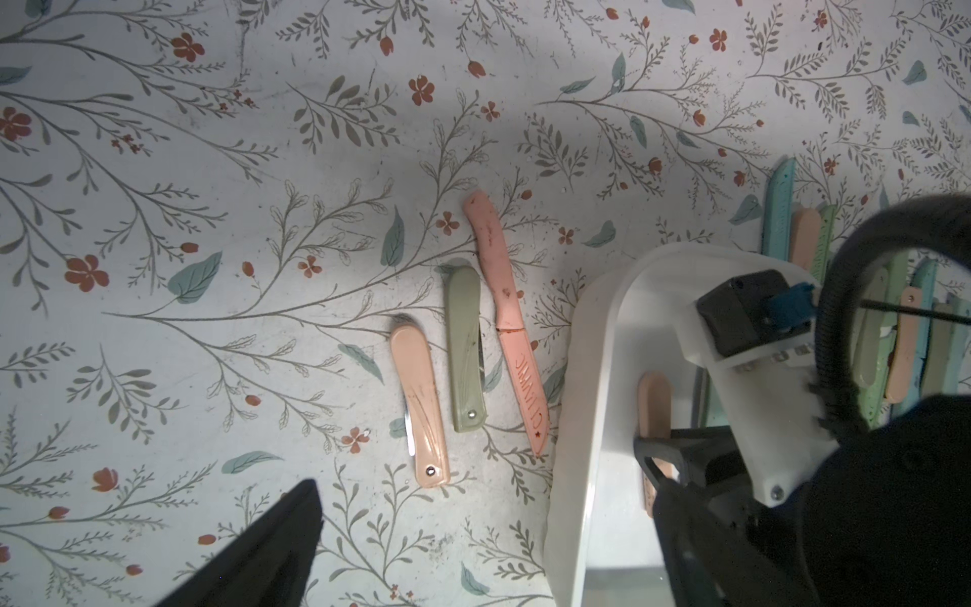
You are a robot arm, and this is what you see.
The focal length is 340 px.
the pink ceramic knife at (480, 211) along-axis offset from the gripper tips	6.2 in
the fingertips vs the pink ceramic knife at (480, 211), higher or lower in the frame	lower
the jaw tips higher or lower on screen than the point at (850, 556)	higher
